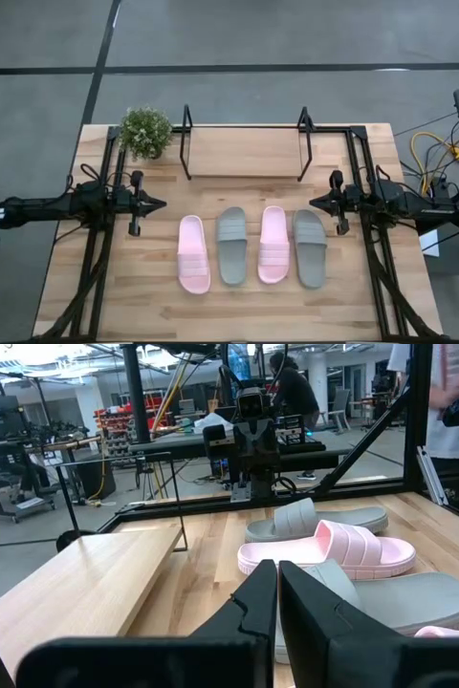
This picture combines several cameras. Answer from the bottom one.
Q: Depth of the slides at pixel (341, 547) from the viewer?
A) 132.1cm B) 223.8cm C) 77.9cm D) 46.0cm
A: D
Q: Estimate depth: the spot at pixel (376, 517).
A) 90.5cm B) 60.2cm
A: B
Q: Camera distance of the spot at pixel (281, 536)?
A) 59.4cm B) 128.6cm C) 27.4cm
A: A
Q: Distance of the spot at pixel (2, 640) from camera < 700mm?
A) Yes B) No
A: A
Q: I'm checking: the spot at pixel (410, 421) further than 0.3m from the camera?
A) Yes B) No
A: A
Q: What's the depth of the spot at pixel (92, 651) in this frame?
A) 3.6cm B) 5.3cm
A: A
